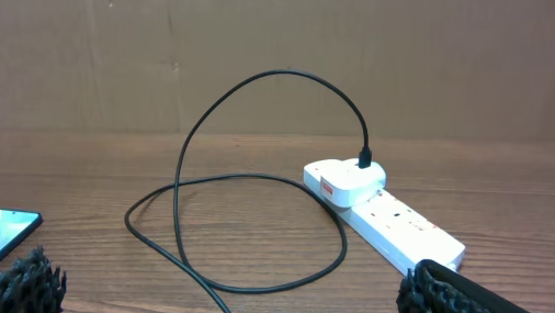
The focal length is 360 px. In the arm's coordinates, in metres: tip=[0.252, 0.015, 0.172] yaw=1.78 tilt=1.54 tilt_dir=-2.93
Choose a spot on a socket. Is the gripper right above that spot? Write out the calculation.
Socket: at (397, 222)
Spot straight below the gripper: below the image
Gap right in the image: about 0.154 m
Gap up in the image: about 0.218 m
Image right, in the arm's axes = (cos(yaw), sin(yaw)) = (cos(1.78), sin(1.78)) = (-0.208, 0.978)
Image up, in the arm's axes = (-sin(yaw), cos(yaw)) = (-0.978, -0.208)
Move = gap right * image right + gap up * image up = 0.154 * (-0.208, 0.978) + 0.218 * (-0.978, -0.208) = (-0.245, 0.105) m
Goal = tip + move = (0.252, 0.015) + (-0.245, 0.105) = (0.007, 0.120) m
Length of the move = sqrt((-0.245)^2 + 0.105^2) = 0.267 m
Lined up (within 0.02 m)? 0.267 >= 0.02, so no
